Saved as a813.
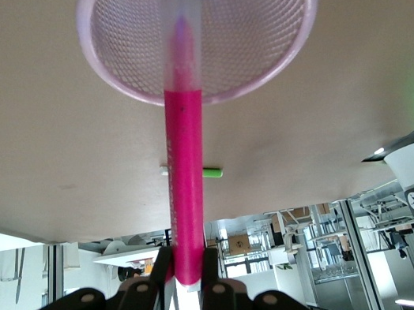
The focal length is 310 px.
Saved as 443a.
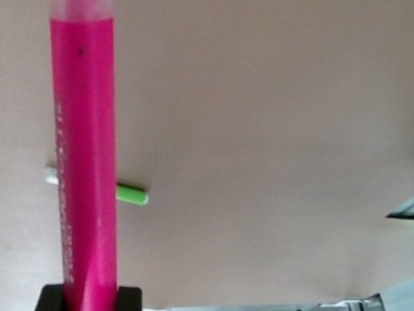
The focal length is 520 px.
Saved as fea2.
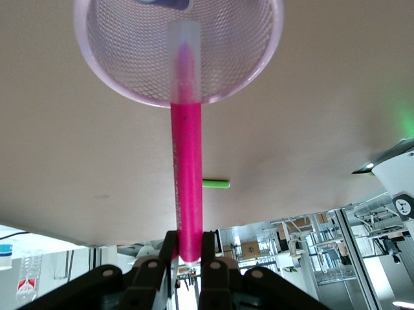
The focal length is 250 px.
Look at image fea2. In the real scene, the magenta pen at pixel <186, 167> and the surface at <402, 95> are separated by 15.1in, point to point.
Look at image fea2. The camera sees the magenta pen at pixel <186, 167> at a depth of 5.0in.
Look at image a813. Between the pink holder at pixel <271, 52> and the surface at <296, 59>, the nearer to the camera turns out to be the pink holder at pixel <271, 52>.
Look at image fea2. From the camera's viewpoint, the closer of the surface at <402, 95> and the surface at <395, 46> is the surface at <395, 46>.
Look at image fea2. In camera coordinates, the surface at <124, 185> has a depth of 20.2in.
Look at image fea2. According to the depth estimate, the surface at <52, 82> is 9.5in from the camera.
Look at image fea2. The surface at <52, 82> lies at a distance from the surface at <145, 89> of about 6.3in.
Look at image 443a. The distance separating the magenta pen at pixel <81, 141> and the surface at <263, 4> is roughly 10.3in.
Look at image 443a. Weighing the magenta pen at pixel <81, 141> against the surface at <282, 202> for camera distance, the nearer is the magenta pen at pixel <81, 141>.
